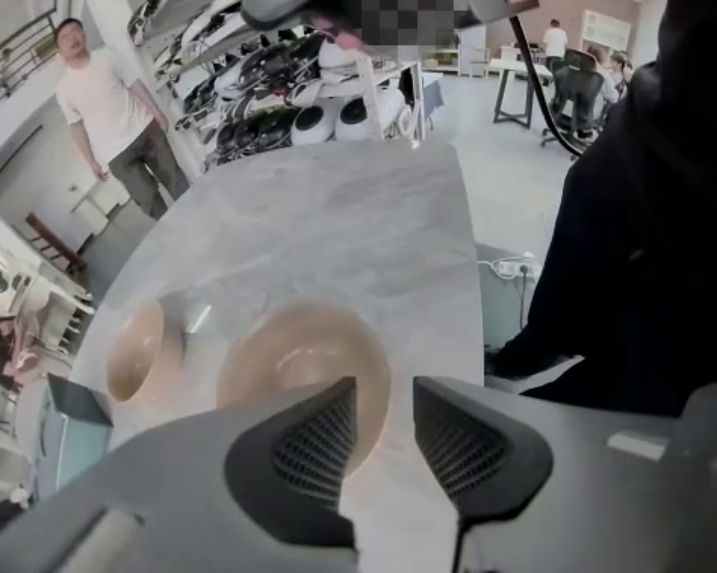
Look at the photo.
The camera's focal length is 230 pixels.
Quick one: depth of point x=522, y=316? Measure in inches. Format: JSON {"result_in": 32.8}
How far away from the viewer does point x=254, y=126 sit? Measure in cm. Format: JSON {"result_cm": 135.4}
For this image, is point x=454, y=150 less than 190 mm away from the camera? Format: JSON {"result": false}
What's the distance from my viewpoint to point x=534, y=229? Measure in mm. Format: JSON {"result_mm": 1290}
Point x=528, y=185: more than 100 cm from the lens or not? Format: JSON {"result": true}
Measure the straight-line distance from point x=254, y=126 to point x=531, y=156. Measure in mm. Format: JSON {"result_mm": 2546}
